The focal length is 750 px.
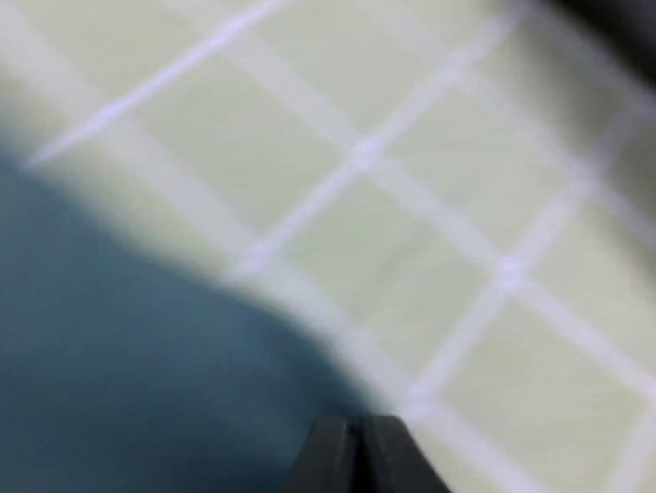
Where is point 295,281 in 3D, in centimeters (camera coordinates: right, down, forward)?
(-0.7, 0.7, 15.6)

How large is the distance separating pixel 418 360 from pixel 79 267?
0.233ft

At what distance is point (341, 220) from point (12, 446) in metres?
0.079

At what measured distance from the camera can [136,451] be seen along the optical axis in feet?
0.438

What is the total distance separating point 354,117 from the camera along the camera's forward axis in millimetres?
182

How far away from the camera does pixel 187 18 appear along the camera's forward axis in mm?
183

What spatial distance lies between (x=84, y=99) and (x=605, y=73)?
140 millimetres

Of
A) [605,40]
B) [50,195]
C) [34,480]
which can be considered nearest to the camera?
[34,480]

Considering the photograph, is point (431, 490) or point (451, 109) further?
point (451, 109)

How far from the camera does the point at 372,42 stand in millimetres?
195

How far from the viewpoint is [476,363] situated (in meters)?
0.161

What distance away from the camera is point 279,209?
16.3 centimetres

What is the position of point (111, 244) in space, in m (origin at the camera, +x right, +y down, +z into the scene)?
(-0.043, 0.000, 0.149)

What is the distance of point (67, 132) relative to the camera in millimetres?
158

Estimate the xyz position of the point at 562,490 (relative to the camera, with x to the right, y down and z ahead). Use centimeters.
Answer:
(4.9, 5.1, 15.4)

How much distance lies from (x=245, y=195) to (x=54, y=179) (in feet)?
0.126

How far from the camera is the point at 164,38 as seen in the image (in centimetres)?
17.8

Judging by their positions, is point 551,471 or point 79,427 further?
point 551,471

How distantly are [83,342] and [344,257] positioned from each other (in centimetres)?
5.6

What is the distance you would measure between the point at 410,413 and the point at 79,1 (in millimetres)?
120

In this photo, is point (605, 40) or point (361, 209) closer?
point (361, 209)

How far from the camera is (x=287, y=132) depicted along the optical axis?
0.566ft

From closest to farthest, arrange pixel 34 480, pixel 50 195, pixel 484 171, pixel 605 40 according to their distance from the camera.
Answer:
pixel 34 480 < pixel 50 195 < pixel 484 171 < pixel 605 40
